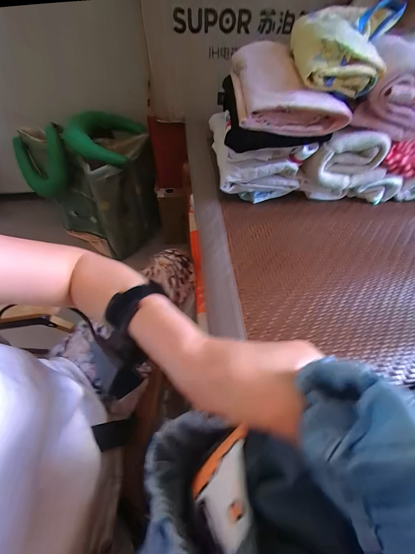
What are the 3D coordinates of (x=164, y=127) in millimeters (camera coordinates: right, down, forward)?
(-129, -447, 700)

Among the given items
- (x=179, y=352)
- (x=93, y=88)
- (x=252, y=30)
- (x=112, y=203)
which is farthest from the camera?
(x=112, y=203)

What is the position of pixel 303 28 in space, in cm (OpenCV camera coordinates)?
(13.2, -34.1, 32.0)

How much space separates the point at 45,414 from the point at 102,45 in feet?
2.007

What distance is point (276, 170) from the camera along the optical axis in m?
0.350

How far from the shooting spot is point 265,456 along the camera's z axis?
142 mm

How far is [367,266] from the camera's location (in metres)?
0.334

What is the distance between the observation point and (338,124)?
29.8 cm

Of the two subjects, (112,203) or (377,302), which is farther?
(112,203)

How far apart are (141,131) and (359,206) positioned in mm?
759

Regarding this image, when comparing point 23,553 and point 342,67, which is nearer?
point 23,553

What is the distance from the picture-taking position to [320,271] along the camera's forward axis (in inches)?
12.57

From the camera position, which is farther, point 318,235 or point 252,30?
point 252,30

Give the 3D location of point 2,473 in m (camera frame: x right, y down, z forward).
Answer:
(-0.153, 0.147, 0.174)

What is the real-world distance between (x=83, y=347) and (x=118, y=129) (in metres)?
0.816

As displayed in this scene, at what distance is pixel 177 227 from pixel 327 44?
70.2 cm

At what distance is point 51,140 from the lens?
82.7cm

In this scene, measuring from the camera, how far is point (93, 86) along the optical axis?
0.659 m

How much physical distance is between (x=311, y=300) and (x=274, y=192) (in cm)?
19.2

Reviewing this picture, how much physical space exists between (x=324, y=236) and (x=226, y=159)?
0.627 ft

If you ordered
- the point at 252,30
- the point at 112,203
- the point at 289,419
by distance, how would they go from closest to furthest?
1. the point at 289,419
2. the point at 252,30
3. the point at 112,203

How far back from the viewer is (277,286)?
1.002 feet

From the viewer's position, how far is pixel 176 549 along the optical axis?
12.1cm
